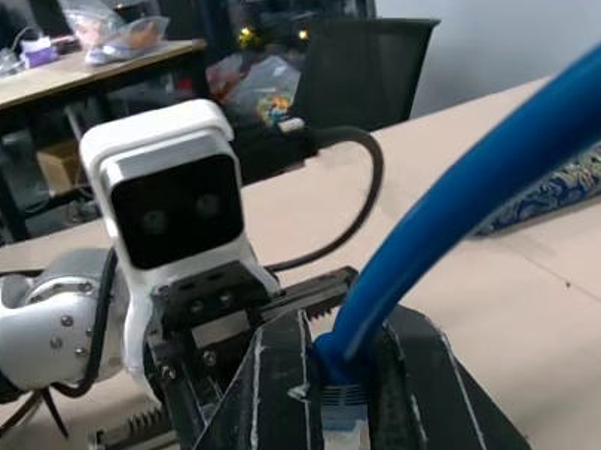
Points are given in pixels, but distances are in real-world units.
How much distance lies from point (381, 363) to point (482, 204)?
0.029m

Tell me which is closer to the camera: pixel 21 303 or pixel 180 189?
pixel 180 189

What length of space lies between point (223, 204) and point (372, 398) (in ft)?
0.409

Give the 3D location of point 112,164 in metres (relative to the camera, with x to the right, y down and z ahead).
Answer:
(-0.057, -0.018, 0.178)

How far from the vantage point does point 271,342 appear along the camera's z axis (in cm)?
8.0

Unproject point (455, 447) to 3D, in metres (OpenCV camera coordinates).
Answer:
(0.016, 0.024, 0.061)

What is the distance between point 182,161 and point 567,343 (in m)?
0.239

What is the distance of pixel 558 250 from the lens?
15.69 inches

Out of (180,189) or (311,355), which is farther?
(180,189)

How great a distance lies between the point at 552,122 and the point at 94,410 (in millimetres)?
328

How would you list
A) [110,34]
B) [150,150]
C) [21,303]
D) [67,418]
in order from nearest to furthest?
1. [150,150]
2. [21,303]
3. [67,418]
4. [110,34]

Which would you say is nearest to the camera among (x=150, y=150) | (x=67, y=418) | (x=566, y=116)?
(x=566, y=116)

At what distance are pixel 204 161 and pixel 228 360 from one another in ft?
0.212

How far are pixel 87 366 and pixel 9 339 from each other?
0.117 ft

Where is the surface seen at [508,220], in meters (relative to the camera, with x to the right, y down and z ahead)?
(0.146, -0.003, 0.420)

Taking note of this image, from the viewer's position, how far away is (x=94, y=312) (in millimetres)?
255

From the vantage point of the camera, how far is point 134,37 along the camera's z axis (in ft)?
4.678

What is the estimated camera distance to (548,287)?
1.193ft

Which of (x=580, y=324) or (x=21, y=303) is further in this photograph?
(x=580, y=324)

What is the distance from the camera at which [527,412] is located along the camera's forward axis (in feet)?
0.900

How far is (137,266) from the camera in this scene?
0.196 metres

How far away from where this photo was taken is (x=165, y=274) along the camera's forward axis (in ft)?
0.664

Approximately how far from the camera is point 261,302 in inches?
7.64
